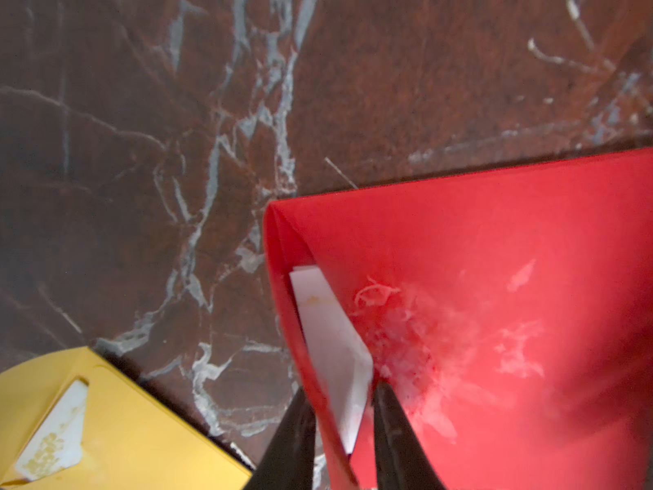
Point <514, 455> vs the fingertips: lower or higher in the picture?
lower
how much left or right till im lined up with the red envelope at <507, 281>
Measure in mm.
right: 47 millimeters
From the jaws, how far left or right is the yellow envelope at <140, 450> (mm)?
left: 86 millimeters
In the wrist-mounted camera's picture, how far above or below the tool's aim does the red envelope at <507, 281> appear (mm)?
up: 43 millimeters
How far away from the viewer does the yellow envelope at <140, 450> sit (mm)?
116 millimeters
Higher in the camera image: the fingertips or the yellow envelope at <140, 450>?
the fingertips
